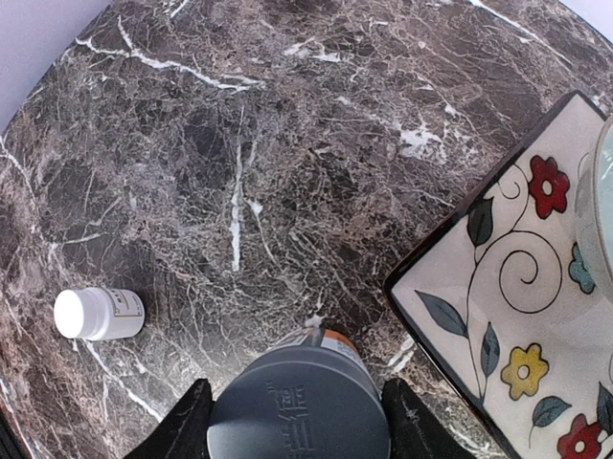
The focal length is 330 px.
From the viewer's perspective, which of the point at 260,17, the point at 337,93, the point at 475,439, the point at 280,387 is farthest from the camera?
the point at 260,17

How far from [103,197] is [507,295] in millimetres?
291

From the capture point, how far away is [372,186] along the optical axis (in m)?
0.20

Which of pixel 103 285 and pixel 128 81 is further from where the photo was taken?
pixel 128 81

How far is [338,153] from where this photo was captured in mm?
203

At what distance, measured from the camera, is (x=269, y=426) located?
0.256 ft

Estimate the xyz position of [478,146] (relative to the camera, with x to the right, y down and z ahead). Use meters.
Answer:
(0.118, -0.054, 0.187)

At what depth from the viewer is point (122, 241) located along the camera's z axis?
22.0 cm

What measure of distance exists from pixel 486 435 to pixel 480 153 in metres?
0.18

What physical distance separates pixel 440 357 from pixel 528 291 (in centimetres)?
6.7

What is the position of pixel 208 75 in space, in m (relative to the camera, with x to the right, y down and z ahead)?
(-0.071, -0.124, 0.235)

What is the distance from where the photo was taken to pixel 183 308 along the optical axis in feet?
0.66

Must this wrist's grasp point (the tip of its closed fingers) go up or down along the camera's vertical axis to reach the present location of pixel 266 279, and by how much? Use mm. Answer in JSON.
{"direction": "up", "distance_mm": 22}

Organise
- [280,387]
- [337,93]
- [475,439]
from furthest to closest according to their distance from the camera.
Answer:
[337,93] → [475,439] → [280,387]

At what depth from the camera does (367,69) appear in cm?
21.1

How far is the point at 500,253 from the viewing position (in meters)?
0.16

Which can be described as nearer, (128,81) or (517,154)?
(517,154)

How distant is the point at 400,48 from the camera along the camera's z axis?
21.1 cm

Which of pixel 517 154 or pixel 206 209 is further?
pixel 206 209

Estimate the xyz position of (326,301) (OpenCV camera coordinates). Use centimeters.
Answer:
(1.6, 4.1, 18.7)

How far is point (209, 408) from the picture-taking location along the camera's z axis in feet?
0.28

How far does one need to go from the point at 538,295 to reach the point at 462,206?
0.07 metres

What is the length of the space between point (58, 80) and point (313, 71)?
29.9 centimetres

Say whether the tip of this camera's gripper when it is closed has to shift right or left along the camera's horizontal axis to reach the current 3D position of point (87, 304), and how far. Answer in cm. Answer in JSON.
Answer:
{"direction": "left", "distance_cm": 11.8}

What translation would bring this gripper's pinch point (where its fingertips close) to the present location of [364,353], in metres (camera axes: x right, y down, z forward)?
(0.038, 0.019, 0.084)

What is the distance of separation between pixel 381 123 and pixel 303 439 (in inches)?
7.30

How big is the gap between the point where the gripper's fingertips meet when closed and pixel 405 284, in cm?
9.3
